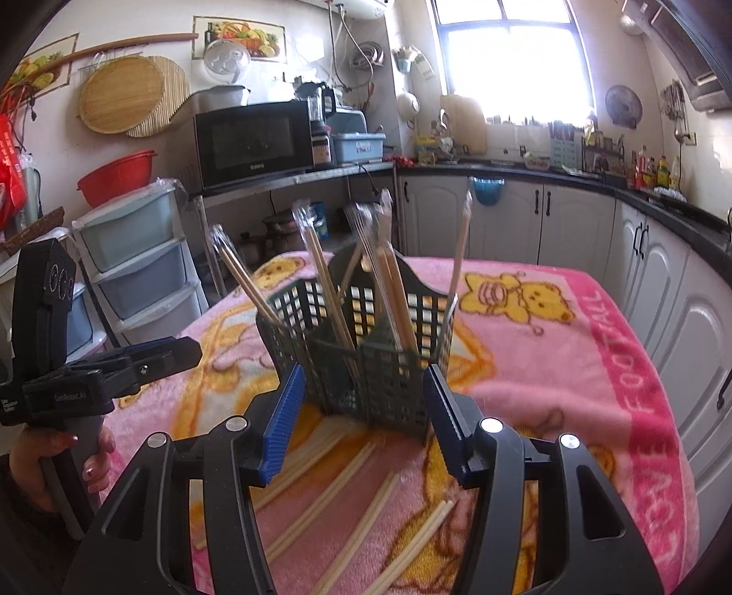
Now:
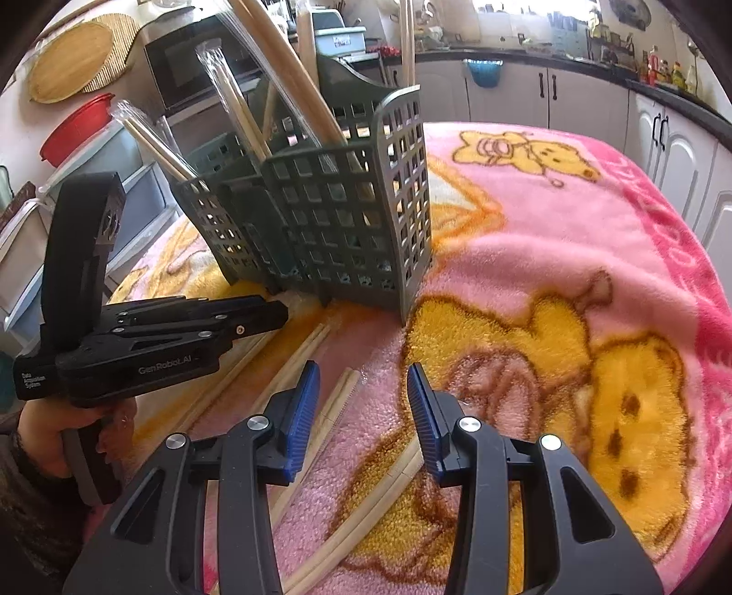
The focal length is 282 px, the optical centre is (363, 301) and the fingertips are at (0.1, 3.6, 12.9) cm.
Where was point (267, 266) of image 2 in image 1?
[329, 397]
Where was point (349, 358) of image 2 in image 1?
[391, 466]
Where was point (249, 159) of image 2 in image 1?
[330, 323]
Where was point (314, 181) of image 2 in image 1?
[391, 365]
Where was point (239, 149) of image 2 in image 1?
[306, 293]
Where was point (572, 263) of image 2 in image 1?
[538, 403]
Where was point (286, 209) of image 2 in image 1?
[364, 373]
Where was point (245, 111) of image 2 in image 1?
[327, 276]
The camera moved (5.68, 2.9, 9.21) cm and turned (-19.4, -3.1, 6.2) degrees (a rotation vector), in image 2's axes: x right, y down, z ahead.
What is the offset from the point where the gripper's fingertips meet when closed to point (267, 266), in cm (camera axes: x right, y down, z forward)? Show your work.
Same point in image 1: (329, 397)
Lens distortion: small
With the camera's turn undone = (329, 397) rotated by (19.4, 3.1, -6.2) degrees = (351, 300)
Shift in x = 351 - 267 = 84 px
Pixels from centre = 351 - 363 = -12 px
Depth = (focal length · move right - pixels from centre · move ahead) / shift = (282 · 5.68 - (-12) · 9.21) / 84 = (1601.76 - (-110.52)) / 84 = 1712.28 / 84 = 20.4 cm
Right of the camera ≈ -7.2 cm
Down from the camera ≈ -2.6 cm
From the fingertips = (right, down, depth) - fingertips = (-7.2, -2.6, 20.4) - (0.1, 3.6, 12.9) = (-7.3, -6.2, 7.5) cm
Is that point where the fingertips would close? no
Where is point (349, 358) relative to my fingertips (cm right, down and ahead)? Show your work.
Same point in image 1: (391, 466)
Lens distortion: too large to triangulate
Estimated depth ≈ 16.0 cm
Right of the camera = (x - centre x) · depth / focal length = (349 - 363) · 16.0 / 282 = -0.8 cm
Down from the camera = (y - centre y) · depth / focal length = (358 - 301) · 16.0 / 282 = 3.2 cm
From the fingertips = (right, down, depth) - fingertips = (-0.8, 3.2, 16.0) - (0.1, 3.6, 12.9) = (-0.9, -0.4, 3.1) cm
Is that point where the fingertips would close? no
